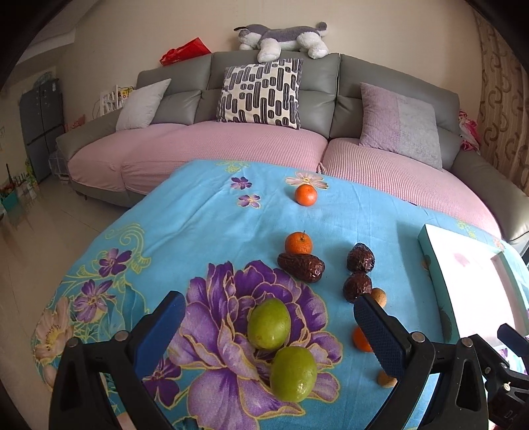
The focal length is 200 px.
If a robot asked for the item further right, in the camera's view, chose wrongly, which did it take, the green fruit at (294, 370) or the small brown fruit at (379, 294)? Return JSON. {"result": "the green fruit"}
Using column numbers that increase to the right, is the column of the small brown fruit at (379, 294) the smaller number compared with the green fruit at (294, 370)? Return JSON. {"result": "no"}
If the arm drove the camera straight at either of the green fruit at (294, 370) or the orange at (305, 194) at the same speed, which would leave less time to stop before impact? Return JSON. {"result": "the green fruit"}
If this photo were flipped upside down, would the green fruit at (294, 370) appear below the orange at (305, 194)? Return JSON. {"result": "no"}
